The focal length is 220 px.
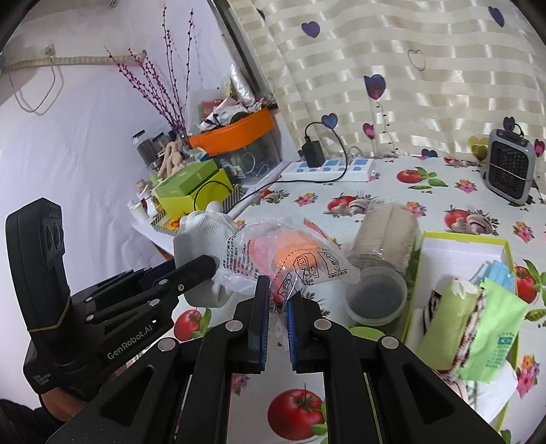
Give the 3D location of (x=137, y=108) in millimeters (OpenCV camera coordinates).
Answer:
(-706, -600, 865)

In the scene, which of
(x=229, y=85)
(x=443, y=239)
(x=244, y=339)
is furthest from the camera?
(x=229, y=85)

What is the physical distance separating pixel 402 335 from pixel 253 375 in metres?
0.187

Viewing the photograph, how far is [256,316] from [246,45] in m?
0.799

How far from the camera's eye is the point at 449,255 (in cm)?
24.0

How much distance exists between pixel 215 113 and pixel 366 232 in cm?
55.4

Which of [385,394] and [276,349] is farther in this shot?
[276,349]

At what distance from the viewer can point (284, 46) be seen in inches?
17.38

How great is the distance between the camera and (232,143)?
0.604m

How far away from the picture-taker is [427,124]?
387 mm

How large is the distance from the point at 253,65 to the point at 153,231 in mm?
709

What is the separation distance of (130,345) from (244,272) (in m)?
0.083

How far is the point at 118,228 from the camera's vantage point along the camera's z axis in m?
0.937

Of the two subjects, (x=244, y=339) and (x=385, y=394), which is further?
(x=244, y=339)

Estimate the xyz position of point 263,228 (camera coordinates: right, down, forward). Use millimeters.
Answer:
(-6, 4, 132)

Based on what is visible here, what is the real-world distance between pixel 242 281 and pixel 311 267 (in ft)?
0.157

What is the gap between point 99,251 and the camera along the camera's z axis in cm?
86.8

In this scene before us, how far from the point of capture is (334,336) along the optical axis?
7.1cm

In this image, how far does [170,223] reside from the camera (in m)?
0.720

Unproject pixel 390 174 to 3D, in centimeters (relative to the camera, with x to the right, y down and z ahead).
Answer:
(28.3, -11.5, 46.3)

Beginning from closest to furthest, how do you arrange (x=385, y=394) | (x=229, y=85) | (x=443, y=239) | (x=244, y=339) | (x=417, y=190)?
(x=385, y=394), (x=244, y=339), (x=443, y=239), (x=417, y=190), (x=229, y=85)

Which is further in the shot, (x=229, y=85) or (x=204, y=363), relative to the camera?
(x=229, y=85)

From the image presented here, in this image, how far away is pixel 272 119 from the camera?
66.7 centimetres
